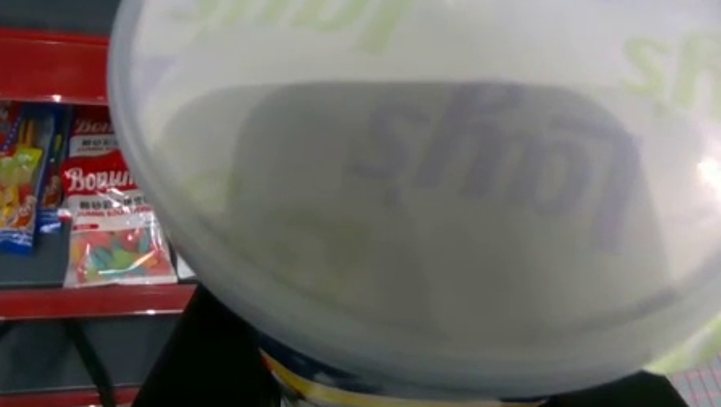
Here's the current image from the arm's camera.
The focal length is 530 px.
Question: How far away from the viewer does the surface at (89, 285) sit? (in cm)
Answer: Around 62 cm.

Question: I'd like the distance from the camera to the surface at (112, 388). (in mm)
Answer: Around 929 mm.

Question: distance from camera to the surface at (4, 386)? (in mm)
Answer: Around 892 mm.

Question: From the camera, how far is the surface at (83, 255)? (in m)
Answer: Around 0.63 m.

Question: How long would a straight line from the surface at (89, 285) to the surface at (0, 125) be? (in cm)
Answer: Around 24 cm.

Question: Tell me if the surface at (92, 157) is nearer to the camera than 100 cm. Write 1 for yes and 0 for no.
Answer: 1

